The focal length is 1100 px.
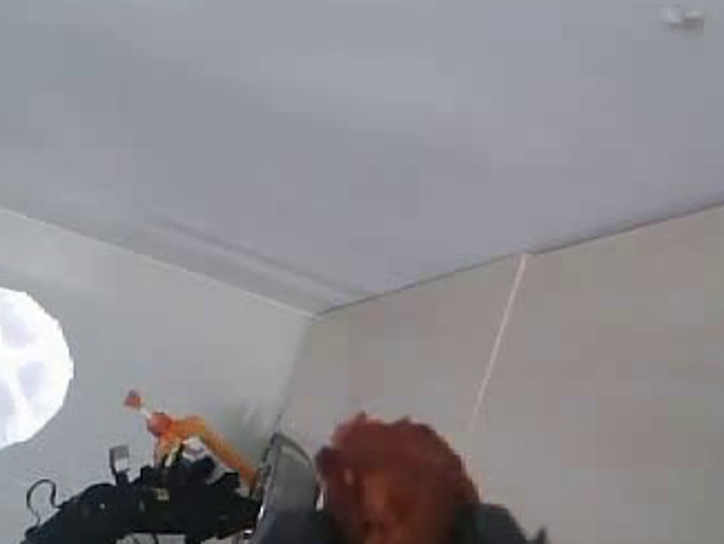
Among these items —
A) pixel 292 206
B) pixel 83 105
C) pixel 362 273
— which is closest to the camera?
pixel 83 105

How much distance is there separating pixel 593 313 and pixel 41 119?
1.964 ft

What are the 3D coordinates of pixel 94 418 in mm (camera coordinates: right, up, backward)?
(-464, -254, -1917)

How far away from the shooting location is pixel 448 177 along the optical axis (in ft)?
2.559

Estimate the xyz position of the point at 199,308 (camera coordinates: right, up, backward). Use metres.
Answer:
(-0.289, -0.065, -1.952)

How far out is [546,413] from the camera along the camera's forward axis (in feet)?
2.492

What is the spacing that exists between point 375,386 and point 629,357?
0.675 m

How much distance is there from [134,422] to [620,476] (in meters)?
1.425

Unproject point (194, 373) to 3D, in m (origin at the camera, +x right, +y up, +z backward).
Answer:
(-0.297, -0.180, -1.955)

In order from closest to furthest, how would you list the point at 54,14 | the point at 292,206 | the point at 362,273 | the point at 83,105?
the point at 54,14
the point at 83,105
the point at 292,206
the point at 362,273

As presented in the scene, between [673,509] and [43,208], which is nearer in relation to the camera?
[673,509]

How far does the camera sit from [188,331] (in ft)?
6.398

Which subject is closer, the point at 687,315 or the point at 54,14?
the point at 687,315

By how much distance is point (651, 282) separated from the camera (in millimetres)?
668

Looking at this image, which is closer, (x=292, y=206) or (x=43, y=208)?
(x=292, y=206)

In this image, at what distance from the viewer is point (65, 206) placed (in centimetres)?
163.3

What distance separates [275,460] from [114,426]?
22.50 inches

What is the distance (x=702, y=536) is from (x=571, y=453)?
18.4cm

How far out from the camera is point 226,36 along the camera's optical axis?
64.0cm

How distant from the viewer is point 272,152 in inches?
35.23

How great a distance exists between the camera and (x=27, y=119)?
1.092m

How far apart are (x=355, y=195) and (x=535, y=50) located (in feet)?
1.480

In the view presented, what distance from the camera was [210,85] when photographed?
0.763 m
